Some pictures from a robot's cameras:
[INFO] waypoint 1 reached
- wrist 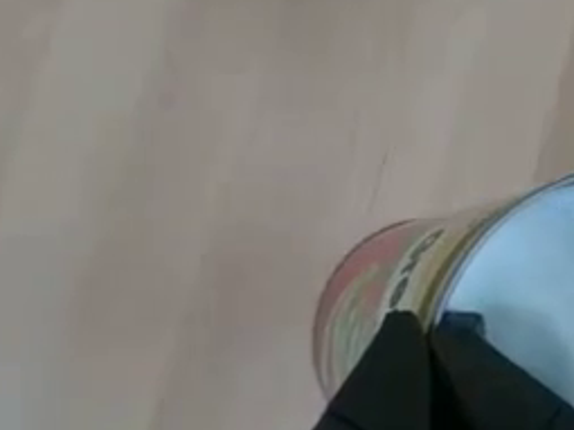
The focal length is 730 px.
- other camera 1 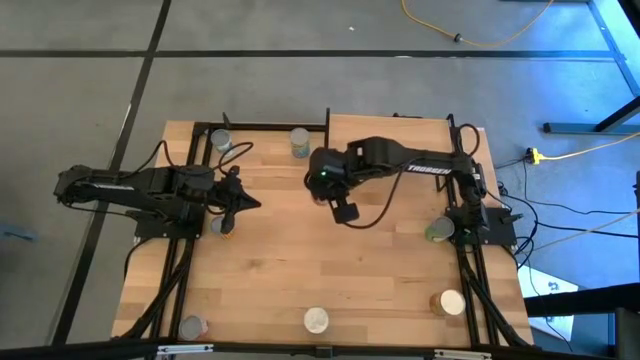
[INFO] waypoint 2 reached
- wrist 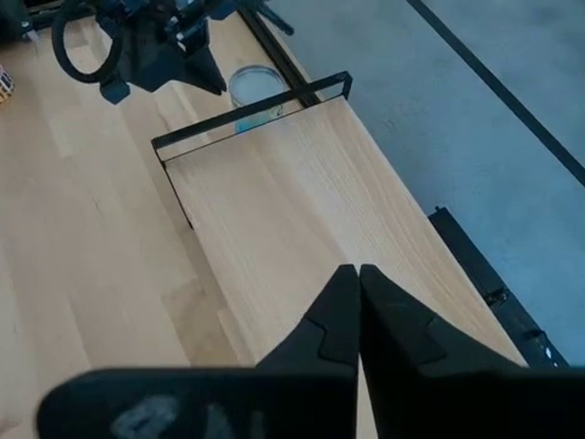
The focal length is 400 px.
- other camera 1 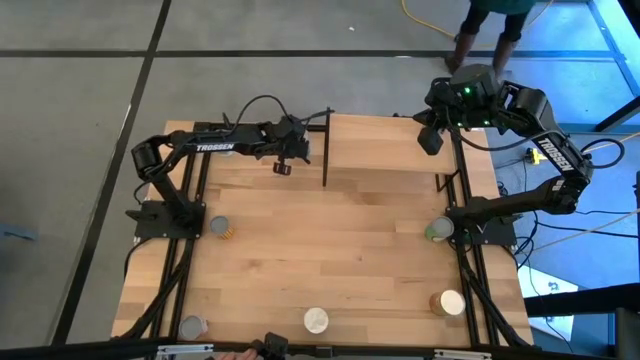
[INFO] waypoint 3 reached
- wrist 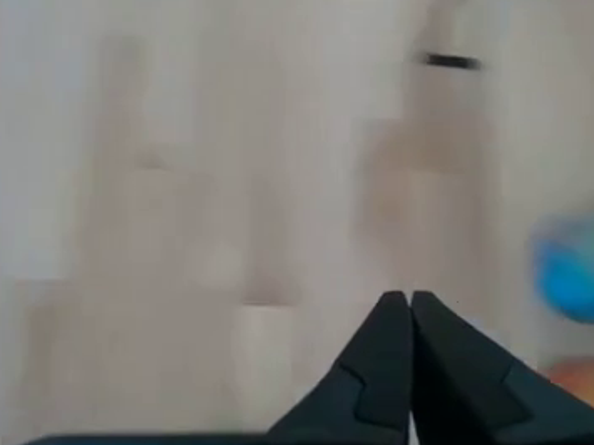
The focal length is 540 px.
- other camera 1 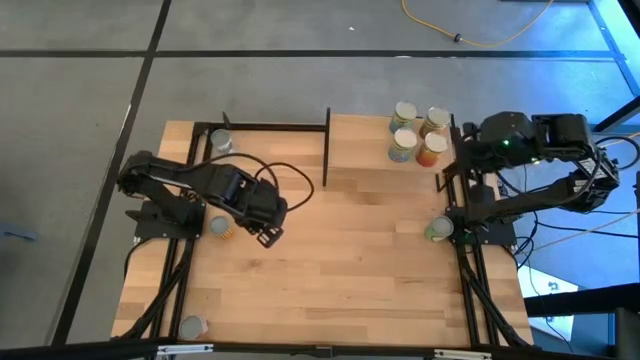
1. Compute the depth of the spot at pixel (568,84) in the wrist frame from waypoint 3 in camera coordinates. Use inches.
~13.5 inches
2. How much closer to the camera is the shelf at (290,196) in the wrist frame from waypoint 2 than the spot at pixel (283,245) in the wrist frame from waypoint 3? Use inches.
3.7 inches
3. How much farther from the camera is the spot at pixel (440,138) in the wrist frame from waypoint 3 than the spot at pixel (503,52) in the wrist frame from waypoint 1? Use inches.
5.2 inches
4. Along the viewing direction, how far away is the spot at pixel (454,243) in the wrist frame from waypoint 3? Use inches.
~18.3 inches
